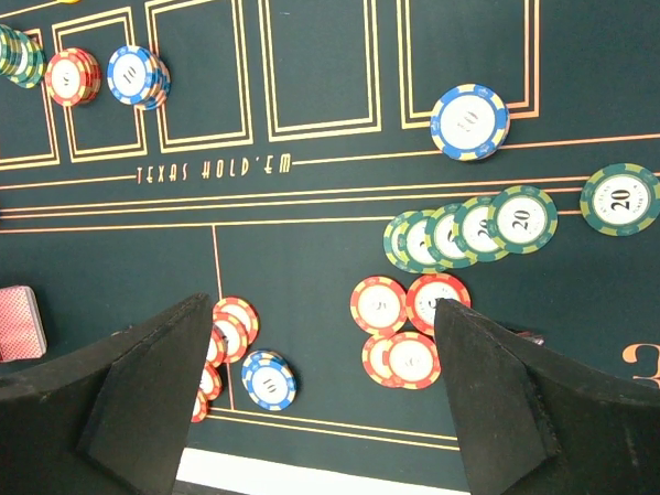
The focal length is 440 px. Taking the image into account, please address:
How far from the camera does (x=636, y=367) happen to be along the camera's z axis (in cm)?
24.9

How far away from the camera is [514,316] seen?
0.266 m

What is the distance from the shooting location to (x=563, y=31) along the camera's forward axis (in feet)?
0.771

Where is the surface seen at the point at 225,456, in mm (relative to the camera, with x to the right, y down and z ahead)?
(-87, 174, 357)

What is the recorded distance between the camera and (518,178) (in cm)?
25.4

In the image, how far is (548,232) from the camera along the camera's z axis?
0.249m

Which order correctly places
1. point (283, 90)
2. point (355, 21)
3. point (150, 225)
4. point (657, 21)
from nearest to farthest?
point (657, 21) → point (355, 21) → point (283, 90) → point (150, 225)

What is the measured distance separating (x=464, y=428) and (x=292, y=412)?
236 millimetres

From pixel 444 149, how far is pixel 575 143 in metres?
0.075

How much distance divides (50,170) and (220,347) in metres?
0.215

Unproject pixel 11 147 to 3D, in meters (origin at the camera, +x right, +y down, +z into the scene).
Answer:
(-0.279, -0.088, 0.377)

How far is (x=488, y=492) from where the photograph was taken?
99 millimetres

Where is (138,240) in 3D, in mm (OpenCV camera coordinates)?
(-155, -5, 349)

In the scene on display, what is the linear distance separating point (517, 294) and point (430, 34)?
165 millimetres

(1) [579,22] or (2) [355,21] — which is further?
(2) [355,21]

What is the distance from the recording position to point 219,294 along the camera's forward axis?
333 millimetres

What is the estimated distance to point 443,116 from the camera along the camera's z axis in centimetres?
23.7

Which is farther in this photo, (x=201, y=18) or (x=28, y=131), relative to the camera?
(x=28, y=131)

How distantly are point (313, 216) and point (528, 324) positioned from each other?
0.153 metres

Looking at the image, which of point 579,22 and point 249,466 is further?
point 249,466

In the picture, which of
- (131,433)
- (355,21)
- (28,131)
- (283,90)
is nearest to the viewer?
(131,433)

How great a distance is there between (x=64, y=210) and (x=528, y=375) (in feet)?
1.298

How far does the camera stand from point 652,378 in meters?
0.247
